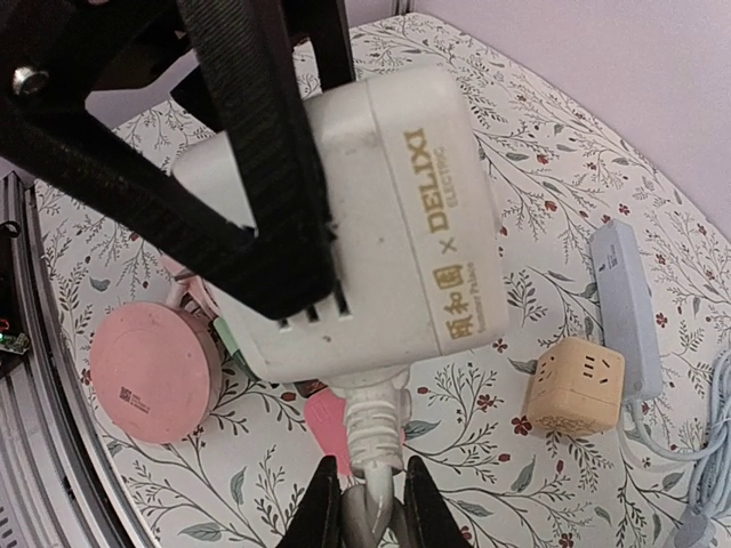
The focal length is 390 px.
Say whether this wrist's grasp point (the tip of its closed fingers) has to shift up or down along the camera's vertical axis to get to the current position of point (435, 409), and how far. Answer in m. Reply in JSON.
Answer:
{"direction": "down", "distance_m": 0.050}

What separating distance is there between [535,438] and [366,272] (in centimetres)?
26.9

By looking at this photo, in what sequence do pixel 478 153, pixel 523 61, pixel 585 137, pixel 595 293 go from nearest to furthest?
pixel 478 153
pixel 595 293
pixel 585 137
pixel 523 61

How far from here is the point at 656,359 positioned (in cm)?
25.2

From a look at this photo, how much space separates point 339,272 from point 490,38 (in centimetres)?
65.9

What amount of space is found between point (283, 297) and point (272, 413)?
232mm

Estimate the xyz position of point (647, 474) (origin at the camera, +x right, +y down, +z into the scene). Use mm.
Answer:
(242, 175, 244)

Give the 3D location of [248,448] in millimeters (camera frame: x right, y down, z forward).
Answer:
(-86, 128, 254)

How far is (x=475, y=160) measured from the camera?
0.199 feet

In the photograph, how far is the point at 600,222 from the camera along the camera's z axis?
1.236 feet

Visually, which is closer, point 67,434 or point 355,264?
point 355,264

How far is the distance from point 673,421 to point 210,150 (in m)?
0.407

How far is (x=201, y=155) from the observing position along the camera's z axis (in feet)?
0.211

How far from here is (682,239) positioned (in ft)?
1.231

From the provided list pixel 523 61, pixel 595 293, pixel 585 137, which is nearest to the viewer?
pixel 595 293

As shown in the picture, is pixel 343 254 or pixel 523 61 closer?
pixel 343 254

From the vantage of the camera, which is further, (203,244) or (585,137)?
(585,137)

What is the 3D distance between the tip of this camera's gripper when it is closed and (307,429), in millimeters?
188

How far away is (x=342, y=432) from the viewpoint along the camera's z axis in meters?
0.250

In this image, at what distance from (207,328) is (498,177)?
324mm

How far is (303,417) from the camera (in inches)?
10.60

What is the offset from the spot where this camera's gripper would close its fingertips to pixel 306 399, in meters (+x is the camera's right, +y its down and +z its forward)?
(-0.044, 0.036, 0.168)

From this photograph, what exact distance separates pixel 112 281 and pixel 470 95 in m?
0.480

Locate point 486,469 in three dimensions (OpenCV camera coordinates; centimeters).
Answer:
(8.8, 14.6, 25.3)

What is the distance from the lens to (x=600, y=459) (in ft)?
0.834

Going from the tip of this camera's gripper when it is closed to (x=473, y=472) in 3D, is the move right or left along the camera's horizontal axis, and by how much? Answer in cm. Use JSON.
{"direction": "right", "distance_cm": 7.7}

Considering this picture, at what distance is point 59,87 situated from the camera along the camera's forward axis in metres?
0.049
